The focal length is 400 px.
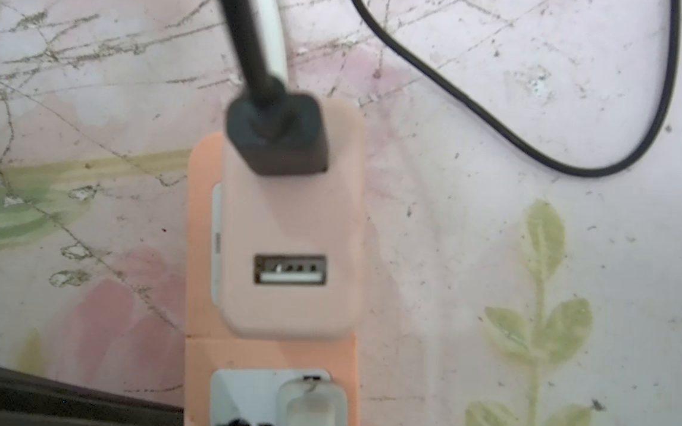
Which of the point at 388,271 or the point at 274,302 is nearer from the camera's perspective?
the point at 274,302

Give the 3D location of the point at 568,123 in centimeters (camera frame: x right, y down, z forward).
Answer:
(7.9, -2.9, 15.3)

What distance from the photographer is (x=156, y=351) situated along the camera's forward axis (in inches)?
5.32

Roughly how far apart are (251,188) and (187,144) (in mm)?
96

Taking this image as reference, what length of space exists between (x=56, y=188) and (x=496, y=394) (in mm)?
174

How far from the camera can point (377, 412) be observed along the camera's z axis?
0.14m

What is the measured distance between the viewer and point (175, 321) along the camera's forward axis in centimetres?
13.7

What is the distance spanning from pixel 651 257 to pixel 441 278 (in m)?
0.07

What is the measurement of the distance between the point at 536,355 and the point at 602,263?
3.7 centimetres

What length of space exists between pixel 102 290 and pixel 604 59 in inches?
7.76

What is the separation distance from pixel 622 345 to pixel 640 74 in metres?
0.09

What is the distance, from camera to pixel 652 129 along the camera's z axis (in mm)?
152

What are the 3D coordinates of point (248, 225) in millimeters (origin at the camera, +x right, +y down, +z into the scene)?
(-15, 2, 64)

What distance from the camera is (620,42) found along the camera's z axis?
0.16 m

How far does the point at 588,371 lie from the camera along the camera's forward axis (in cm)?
13.9

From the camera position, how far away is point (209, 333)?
4.23 inches

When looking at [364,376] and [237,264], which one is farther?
[364,376]

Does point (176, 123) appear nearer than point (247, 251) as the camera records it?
No

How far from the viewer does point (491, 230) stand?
0.15 meters

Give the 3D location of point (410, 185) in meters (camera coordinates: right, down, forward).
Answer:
(0.024, -0.008, 0.148)

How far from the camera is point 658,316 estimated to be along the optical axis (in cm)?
14.3
